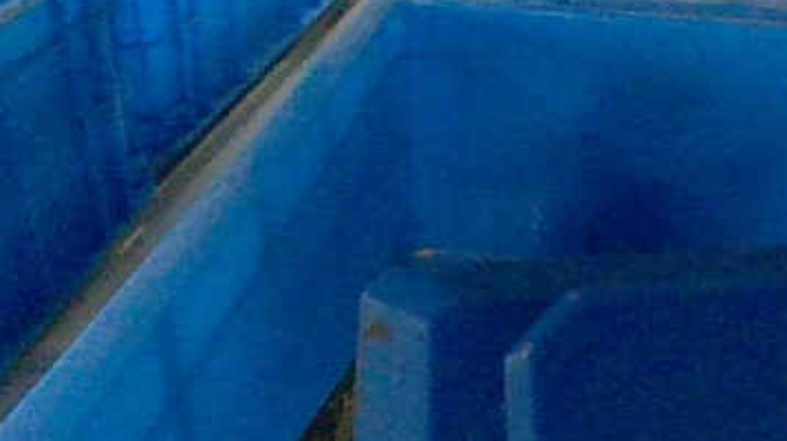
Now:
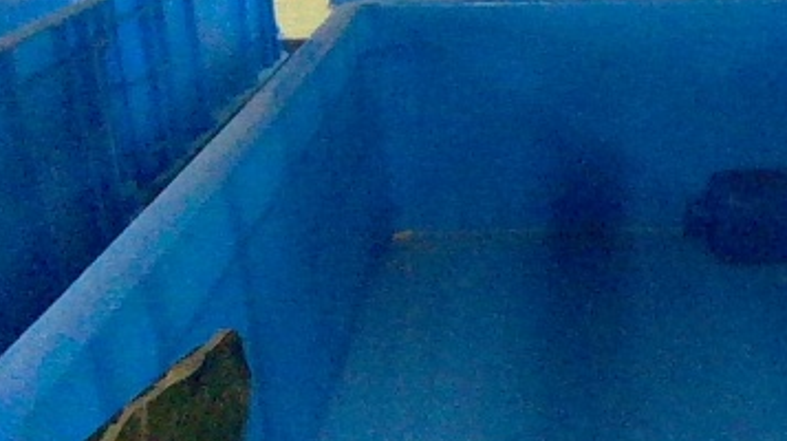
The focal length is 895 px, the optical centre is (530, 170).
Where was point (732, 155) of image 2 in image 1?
out of view
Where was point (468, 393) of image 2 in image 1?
out of view
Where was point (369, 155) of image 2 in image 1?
[389, 178]
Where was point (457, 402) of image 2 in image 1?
out of view
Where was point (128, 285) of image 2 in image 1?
out of view
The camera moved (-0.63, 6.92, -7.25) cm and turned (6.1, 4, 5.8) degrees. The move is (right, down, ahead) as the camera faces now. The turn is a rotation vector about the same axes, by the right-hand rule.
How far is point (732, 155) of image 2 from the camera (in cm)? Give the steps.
In image 1: out of view, so can't triangulate
Depth by eye ~ 56.4 cm
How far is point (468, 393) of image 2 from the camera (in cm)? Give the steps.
In image 1: out of view, so can't triangulate
Depth by eye ~ 44.4 cm
